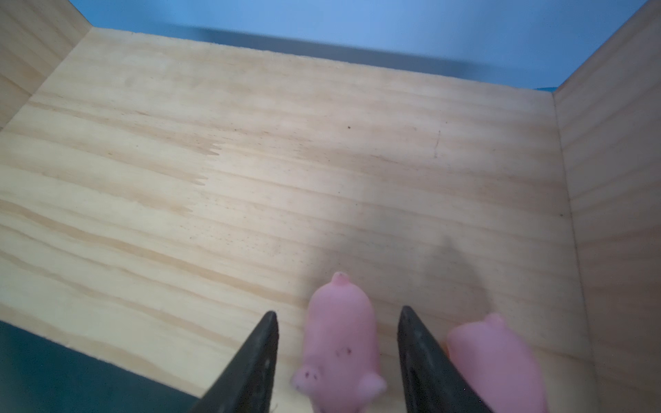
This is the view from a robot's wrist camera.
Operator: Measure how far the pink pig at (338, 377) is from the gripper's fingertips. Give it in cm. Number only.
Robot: 1.8
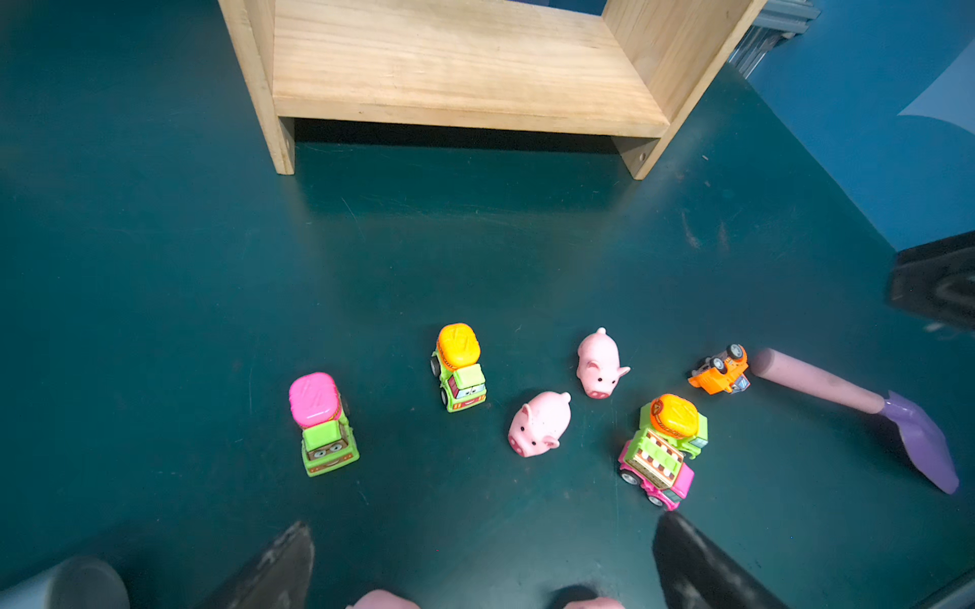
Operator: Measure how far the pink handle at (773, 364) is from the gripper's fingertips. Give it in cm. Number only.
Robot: 34.0
